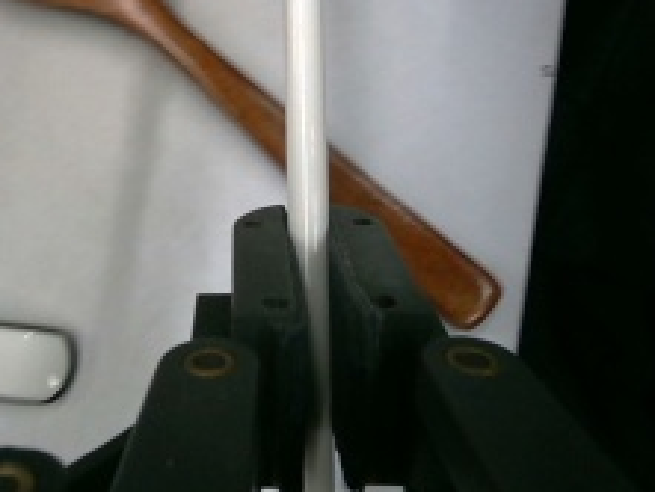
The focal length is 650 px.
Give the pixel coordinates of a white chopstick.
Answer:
(303, 81)

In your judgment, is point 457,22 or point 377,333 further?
point 457,22

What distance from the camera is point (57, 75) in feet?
0.49

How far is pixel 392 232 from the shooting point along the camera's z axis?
0.15 m

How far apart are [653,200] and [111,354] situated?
6.95 inches

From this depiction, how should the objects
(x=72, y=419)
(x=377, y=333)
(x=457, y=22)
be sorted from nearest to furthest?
(x=377, y=333) → (x=72, y=419) → (x=457, y=22)

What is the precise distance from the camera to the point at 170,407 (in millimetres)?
63

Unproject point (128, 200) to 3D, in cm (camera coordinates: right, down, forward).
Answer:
(-4.8, -1.1, 15.0)

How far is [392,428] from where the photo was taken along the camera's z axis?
3.13 inches

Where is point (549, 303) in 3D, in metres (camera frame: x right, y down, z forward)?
(0.072, 0.019, 0.223)

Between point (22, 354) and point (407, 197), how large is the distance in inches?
3.82

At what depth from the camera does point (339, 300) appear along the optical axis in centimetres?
8.9

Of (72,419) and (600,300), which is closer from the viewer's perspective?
(72,419)

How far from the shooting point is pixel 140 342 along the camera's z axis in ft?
0.49

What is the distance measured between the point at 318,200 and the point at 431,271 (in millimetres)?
61

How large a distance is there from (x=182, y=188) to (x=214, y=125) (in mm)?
17

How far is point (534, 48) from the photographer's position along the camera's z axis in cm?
16.8

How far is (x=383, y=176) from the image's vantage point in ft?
0.52
